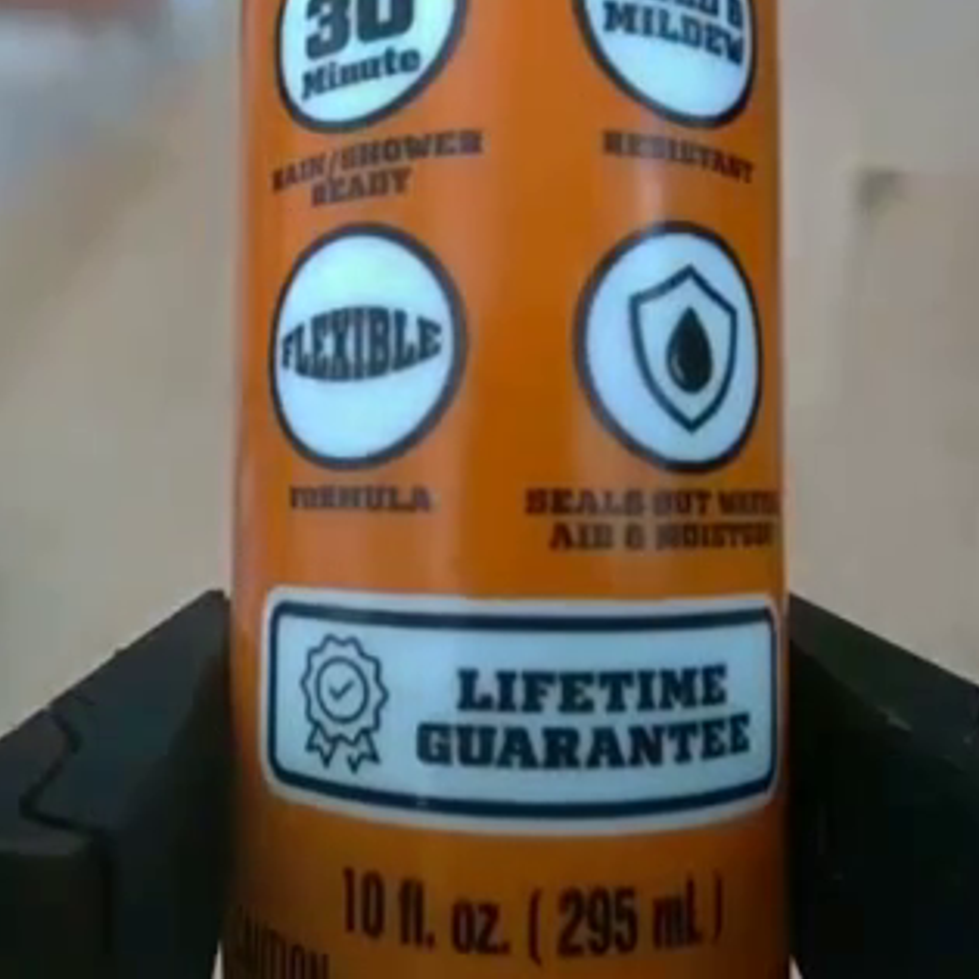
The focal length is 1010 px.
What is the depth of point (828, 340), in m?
0.347
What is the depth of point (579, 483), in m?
0.069
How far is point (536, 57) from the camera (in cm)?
7.1
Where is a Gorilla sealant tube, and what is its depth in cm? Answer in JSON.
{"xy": [508, 654], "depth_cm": 6.8}
